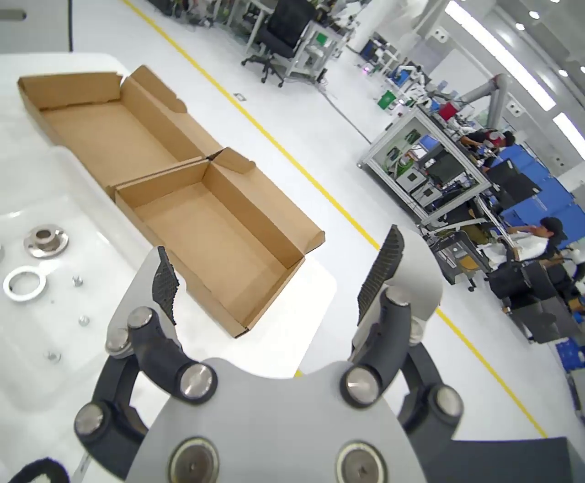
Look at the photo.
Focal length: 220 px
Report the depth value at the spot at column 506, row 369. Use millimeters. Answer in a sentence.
The distance from the camera to the spot at column 506, row 369 is 2280 mm.

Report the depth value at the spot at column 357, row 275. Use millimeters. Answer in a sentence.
The distance from the camera to the spot at column 357, row 275 is 1805 mm.

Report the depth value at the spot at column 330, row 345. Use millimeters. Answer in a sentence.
The distance from the camera to the spot at column 330, row 345 is 1360 mm.

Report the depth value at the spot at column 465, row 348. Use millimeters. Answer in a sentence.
The distance from the camera to the spot at column 465, row 348 is 2052 mm.

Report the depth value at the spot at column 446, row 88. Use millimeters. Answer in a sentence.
The distance from the camera to the spot at column 446, row 88 is 4608 mm.

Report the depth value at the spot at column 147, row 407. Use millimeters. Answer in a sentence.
The distance from the camera to the spot at column 147, row 407 is 288 mm.

